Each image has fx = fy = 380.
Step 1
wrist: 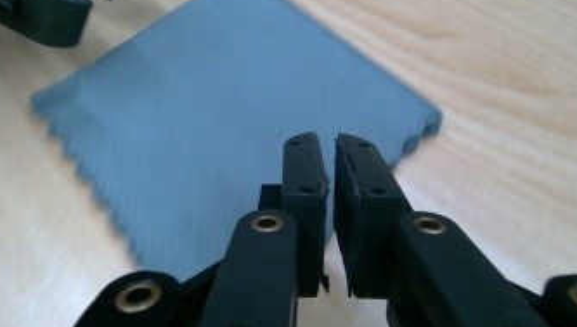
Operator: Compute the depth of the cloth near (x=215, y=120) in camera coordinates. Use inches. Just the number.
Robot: 6.1
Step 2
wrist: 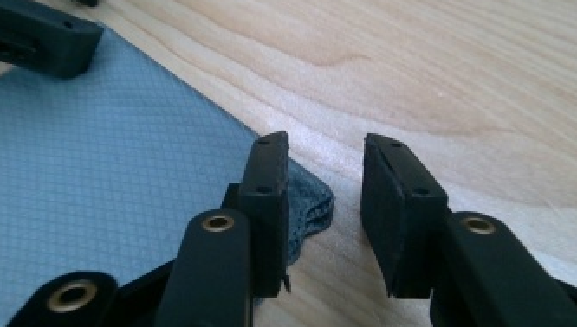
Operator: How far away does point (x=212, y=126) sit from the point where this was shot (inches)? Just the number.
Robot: 4.9
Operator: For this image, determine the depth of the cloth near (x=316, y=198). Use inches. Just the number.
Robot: 4.3
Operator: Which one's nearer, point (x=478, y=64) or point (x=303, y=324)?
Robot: point (x=303, y=324)
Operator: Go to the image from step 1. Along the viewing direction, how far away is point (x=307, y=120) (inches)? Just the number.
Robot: 6.0
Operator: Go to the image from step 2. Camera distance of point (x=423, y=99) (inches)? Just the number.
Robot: 4.9
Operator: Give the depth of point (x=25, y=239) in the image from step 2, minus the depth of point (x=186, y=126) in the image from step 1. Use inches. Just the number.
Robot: -1.4
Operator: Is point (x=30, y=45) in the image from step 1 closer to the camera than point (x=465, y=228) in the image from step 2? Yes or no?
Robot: No
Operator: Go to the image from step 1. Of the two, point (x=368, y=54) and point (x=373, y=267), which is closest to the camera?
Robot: point (x=373, y=267)
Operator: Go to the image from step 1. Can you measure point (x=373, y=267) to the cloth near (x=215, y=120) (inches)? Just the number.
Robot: 4.0
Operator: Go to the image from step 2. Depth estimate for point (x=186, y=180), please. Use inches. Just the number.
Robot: 4.6
